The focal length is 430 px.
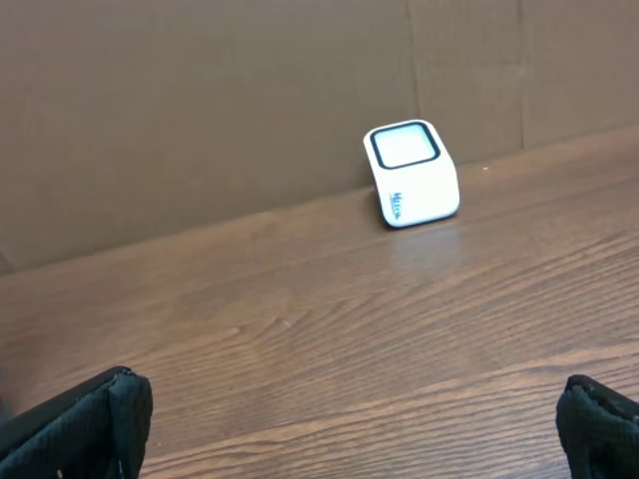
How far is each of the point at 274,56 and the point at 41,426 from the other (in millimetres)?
554

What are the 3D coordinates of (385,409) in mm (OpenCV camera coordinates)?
(45, 115, 289)

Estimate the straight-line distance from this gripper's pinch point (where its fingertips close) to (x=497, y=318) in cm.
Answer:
27.8

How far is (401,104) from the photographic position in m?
0.585

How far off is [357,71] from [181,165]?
27.8 cm

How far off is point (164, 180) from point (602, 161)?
1.948 feet

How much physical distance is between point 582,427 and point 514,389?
218mm

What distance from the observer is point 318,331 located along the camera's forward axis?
1.235ft

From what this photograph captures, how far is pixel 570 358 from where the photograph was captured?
0.937ft

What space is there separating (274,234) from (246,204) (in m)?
0.117

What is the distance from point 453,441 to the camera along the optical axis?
257 mm

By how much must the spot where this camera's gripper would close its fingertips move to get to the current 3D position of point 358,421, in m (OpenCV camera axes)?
(0.021, 0.088, 0.193)

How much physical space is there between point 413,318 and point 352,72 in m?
0.354

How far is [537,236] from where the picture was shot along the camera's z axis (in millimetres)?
420

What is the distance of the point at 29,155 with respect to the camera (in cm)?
62.4

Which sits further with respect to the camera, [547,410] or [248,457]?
[248,457]

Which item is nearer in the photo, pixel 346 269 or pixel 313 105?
pixel 346 269

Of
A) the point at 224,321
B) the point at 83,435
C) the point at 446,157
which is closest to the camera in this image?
the point at 83,435

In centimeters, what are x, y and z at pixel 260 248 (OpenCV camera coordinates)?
(-7.1, 1.1, 53.8)

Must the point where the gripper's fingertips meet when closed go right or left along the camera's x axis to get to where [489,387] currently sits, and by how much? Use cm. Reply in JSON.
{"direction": "right", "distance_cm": 10.8}

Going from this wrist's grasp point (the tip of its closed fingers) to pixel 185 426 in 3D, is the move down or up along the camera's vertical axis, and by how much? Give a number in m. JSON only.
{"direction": "down", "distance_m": 0.102}

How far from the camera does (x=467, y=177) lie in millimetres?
575

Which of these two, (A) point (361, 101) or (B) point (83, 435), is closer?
(B) point (83, 435)

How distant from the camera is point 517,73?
568 millimetres

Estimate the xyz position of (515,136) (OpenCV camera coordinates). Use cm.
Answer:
(28.6, -15.0, 60.8)

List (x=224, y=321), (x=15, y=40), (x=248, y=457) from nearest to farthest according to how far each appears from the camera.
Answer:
(x=248, y=457) < (x=224, y=321) < (x=15, y=40)

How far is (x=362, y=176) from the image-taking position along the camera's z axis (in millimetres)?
634
